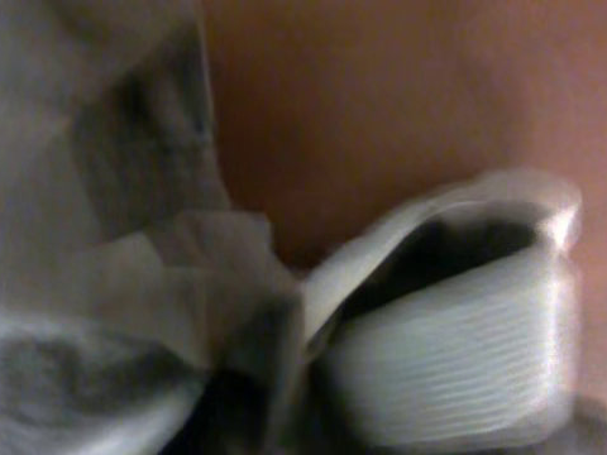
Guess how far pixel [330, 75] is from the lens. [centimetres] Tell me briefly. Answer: From the lens, pixel [330, 75] is about 8.5 centimetres away.
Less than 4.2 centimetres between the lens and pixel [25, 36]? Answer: No
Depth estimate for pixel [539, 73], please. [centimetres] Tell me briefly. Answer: Relative to the camera, pixel [539, 73] sits at a depth of 9.1 centimetres.
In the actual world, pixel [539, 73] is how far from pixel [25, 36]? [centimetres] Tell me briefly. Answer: As the crow flies, pixel [539, 73] to pixel [25, 36] is 10.3 centimetres.
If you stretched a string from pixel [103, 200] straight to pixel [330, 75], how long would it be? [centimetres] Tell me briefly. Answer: The 3D distance between pixel [103, 200] and pixel [330, 75] comes to 5.6 centimetres.
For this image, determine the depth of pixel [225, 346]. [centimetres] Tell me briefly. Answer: From the lens, pixel [225, 346] is about 9.5 centimetres away.
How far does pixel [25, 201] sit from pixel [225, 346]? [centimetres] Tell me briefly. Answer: The straight-line distance between pixel [225, 346] and pixel [25, 201] is 5.5 centimetres.
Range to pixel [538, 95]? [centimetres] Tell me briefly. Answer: From the viewpoint of this photo, pixel [538, 95] is 9.3 centimetres away.
